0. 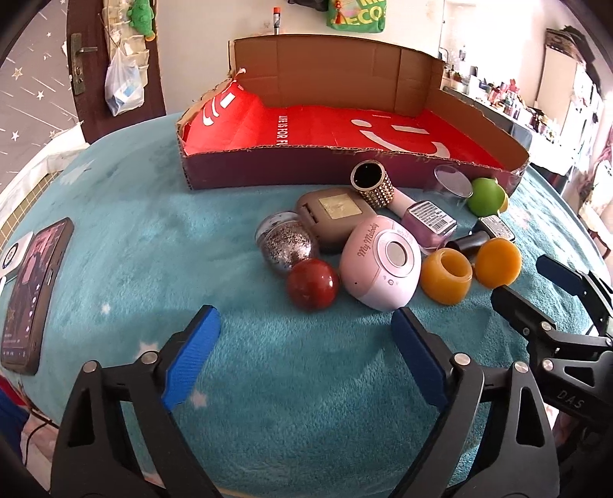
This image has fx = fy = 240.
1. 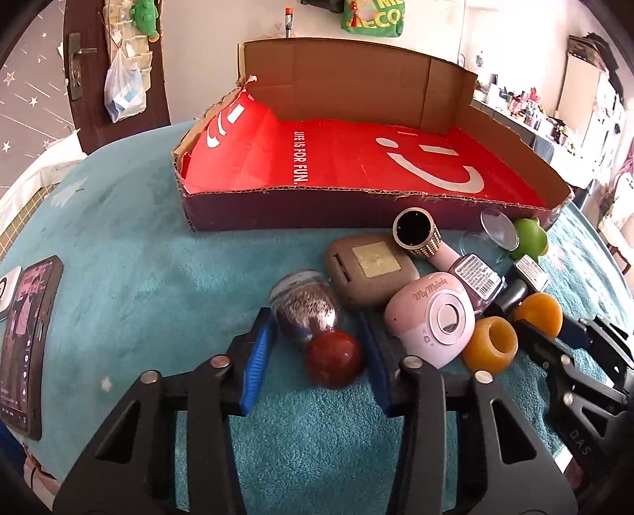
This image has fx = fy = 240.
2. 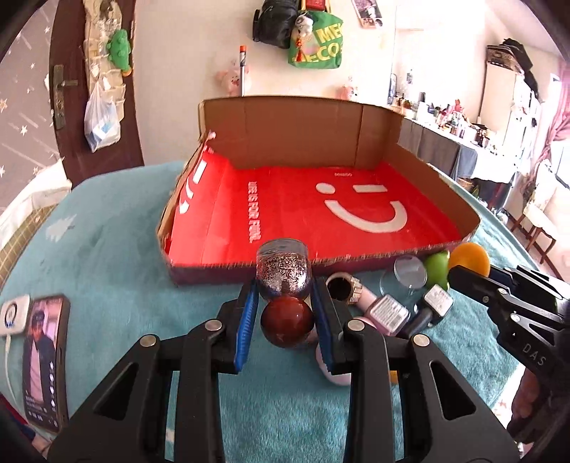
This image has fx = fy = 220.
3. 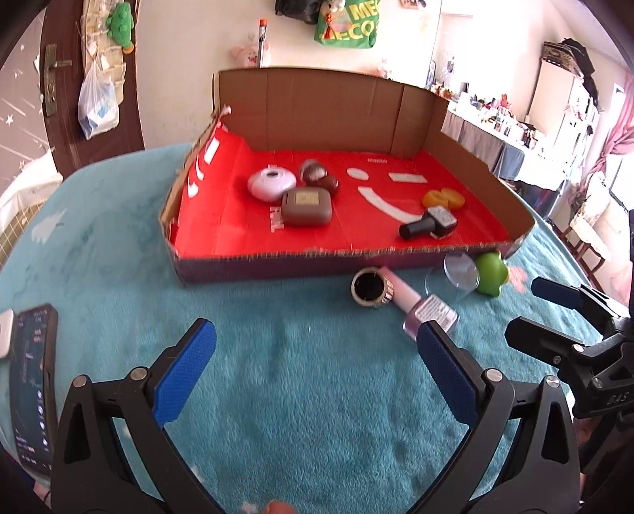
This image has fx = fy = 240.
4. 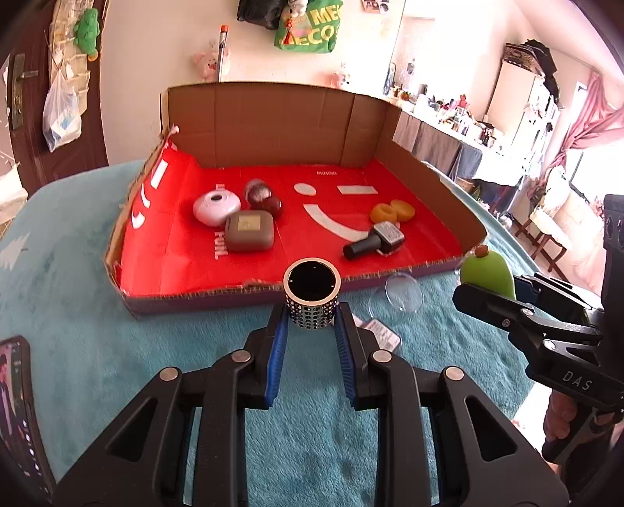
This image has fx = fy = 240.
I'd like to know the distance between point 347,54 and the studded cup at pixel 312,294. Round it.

155 centimeters

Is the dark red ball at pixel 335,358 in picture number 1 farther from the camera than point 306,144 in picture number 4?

no

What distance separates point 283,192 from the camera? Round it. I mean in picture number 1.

14 centimeters

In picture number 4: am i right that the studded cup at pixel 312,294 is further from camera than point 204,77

no

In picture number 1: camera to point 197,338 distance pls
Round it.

11 centimeters

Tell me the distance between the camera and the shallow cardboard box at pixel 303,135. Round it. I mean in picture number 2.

37 centimeters

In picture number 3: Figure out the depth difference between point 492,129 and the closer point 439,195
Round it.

89 centimeters

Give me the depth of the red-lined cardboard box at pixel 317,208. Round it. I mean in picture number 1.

15 centimeters

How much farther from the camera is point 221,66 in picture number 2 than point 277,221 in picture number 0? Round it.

89 centimeters

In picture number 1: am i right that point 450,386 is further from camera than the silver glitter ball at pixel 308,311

no

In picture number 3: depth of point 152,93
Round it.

91 centimeters

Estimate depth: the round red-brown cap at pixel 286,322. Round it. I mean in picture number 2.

9 centimeters

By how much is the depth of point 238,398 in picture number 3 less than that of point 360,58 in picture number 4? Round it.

100 centimeters

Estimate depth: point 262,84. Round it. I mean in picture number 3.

28 centimeters

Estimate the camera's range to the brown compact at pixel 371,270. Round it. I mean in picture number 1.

13 centimeters

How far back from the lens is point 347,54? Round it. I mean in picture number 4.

108 centimeters

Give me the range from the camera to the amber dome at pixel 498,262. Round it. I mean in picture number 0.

12 centimeters

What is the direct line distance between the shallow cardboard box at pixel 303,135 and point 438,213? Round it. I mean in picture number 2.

26 centimeters

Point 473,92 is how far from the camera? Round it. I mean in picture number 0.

105 centimeters

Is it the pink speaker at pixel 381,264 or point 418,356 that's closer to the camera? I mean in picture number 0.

point 418,356

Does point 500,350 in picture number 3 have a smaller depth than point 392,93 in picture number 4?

yes

